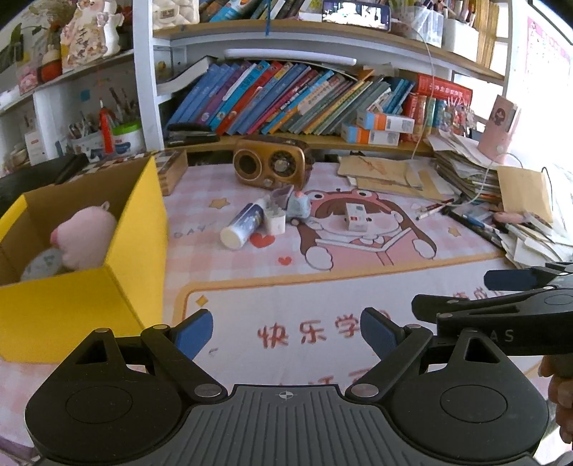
Checking: how far is pixel (445, 256) from pixel (179, 77)? Use centimetres. Answer in a sentence.
Answer: The estimated distance from pixel (179, 77) to pixel (445, 256) is 61.6cm.
How far from the camera would you say pixel (445, 256) is? Use centimetres. Answer in a sentence.
Answer: Pixel (445, 256) has a depth from the camera of 33.7cm.
How much distance separates the camera from pixel (430, 312)? Use centimetres. Answer in a sentence.
Answer: Pixel (430, 312) sits 15.5cm from the camera.
Give the range difference of pixel (203, 156) relative to pixel (380, 421). Use centimetres. Answer in a sentence.
Answer: Subtracting the depth of pixel (380, 421) from that of pixel (203, 156) gives 56.8cm.
Tell me the distance from the viewpoint to pixel (179, 77). Use centimetres. Answer in a sentence.
Answer: Along the camera's viewing axis, pixel (179, 77) is 46.7cm out.
Say how far pixel (430, 312) is from pixel (203, 156). Use centimetres. Answer in a sentence.
Answer: The segment joining pixel (430, 312) and pixel (203, 156) has a length of 61.4cm.
Please determine how far apart pixel (380, 421) and pixel (324, 232) are. Use centimetres. Answer in a sentence.
Answer: Measured point to point, pixel (380, 421) and pixel (324, 232) are 33.2cm apart.
